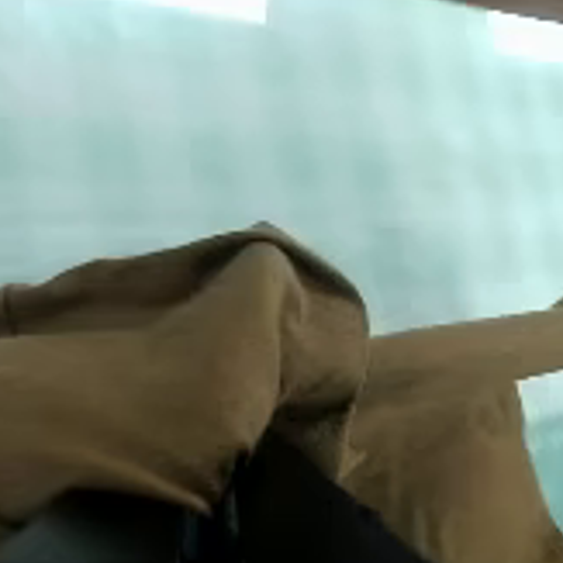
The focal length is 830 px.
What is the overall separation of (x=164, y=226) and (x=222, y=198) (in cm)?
5.3

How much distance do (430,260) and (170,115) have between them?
252 mm

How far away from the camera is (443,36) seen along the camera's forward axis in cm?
75.1

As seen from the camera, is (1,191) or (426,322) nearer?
(1,191)

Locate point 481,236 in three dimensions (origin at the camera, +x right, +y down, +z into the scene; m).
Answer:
(0.171, -0.038, 0.726)

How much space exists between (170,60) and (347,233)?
179mm

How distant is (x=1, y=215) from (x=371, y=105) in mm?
331

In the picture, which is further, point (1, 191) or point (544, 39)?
point (544, 39)

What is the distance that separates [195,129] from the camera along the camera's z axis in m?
0.549

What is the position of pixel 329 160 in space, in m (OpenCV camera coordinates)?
(0.036, -0.090, 0.625)

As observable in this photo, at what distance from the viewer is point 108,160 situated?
1.647 feet

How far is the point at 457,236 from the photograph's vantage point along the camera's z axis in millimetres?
706

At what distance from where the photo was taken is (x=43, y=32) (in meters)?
0.491

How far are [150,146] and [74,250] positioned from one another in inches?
3.62

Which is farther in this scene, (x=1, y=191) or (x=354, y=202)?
(x=354, y=202)

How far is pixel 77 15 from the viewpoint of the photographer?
1.671ft

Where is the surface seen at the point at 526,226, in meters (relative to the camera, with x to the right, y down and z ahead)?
(0.221, -0.050, 0.771)

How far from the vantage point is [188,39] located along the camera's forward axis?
1.846 feet

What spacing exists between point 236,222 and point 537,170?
1.212 ft

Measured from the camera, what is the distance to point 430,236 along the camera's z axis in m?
0.682

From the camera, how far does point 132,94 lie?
1.717 feet
